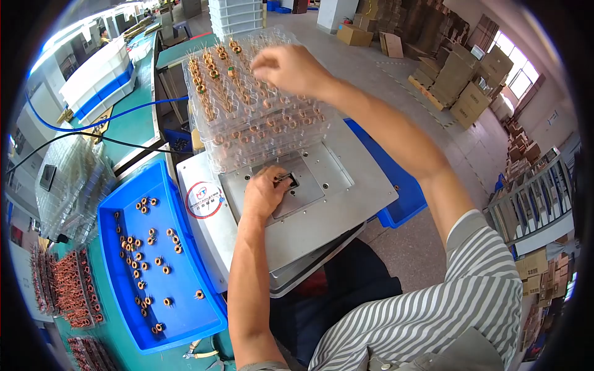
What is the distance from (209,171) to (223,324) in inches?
13.95

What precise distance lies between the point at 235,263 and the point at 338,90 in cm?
33.6

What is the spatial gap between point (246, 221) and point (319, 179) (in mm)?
214

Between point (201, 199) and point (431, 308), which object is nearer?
point (431, 308)

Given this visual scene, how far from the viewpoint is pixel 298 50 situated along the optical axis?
206 millimetres

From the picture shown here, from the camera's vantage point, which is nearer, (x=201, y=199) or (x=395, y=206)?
(x=201, y=199)

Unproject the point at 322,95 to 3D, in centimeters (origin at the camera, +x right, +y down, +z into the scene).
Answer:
(3.6, -13.6, 23.4)

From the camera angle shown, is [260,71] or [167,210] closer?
[260,71]

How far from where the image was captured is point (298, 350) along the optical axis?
0.37 metres

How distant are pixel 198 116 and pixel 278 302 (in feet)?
1.84

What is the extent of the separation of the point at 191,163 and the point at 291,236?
1.037 feet

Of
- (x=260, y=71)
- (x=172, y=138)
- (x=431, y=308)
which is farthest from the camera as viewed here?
(x=172, y=138)

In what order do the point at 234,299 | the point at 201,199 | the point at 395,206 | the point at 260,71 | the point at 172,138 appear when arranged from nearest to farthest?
the point at 260,71, the point at 234,299, the point at 201,199, the point at 395,206, the point at 172,138

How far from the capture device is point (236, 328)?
0.26 meters

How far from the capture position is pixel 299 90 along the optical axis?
234mm

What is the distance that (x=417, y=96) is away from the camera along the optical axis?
69.83 inches

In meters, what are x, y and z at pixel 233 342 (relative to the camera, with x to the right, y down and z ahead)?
(-0.109, 0.258, 0.244)

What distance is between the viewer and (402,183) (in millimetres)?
627

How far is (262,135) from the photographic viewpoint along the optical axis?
378mm

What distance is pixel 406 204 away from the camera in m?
0.61

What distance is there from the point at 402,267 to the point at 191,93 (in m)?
1.40

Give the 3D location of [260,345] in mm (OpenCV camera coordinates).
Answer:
(-58, 244, 232)

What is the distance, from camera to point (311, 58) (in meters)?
0.22
